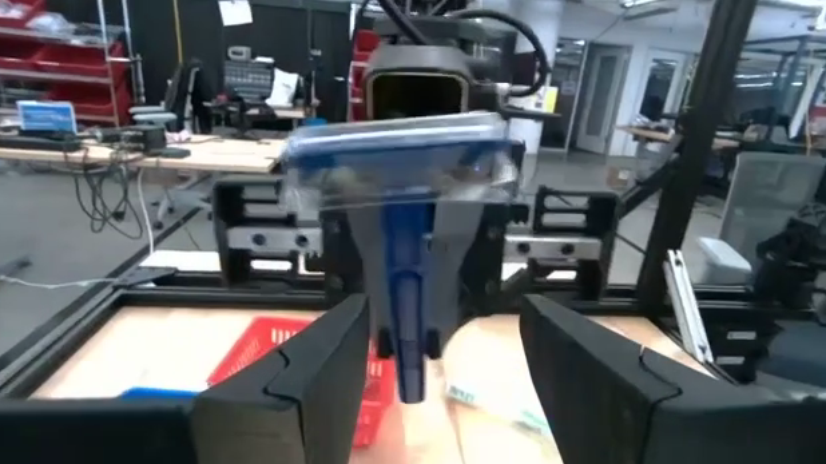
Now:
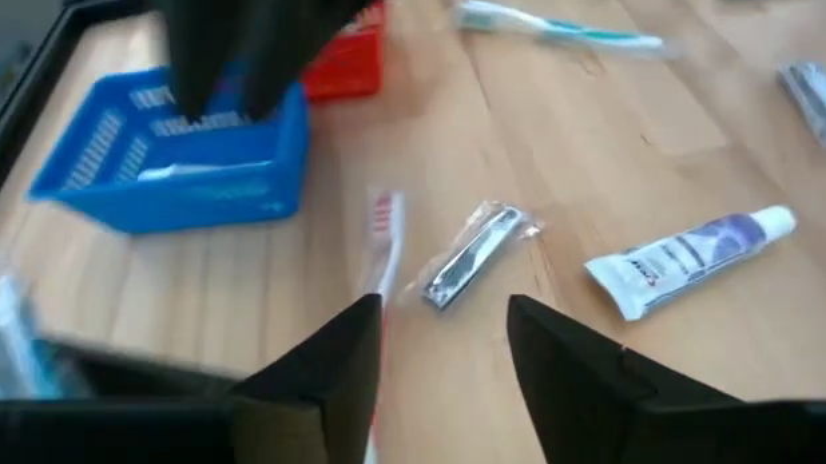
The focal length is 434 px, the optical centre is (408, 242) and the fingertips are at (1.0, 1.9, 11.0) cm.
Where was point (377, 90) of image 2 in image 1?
[373, 445]
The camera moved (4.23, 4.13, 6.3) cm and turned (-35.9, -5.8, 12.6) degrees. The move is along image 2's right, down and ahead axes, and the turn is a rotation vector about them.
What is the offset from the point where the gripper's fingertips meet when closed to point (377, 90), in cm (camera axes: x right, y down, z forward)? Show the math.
Match in image 1: (373, 445)
Lens distortion: small
Without the rotation = (373, 445) rotated by (35.9, 5.8, -12.6) degrees = (431, 159)
Shift in y = 159 - 90 = 69 px
Pixels from centre = 159 - 242 = -83 px
Depth = (focal length · move down - pixels from centre · move ahead) / shift = (434 · 4.13 - (-83) · 6.3) / 69 = (1792.42 - (-522.9)) / 69 = 2315.32 / 69 = 33.6 cm
Right of the camera = (x - centre x) · depth / focal length = (377 - 408) · 33.6 / 434 = -2.4 cm
Down from the camera = (y - centre y) · depth / focal length = (90 - 242) · 33.6 / 434 = -11.8 cm
Offset = (right, down, depth) - fingertips = (-2.4, -11.8, 33.6) - (1.0, 1.9, 11.0) = (-3.4, -13.7, 22.6) cm
Would the fingertips close on that exact spot? no
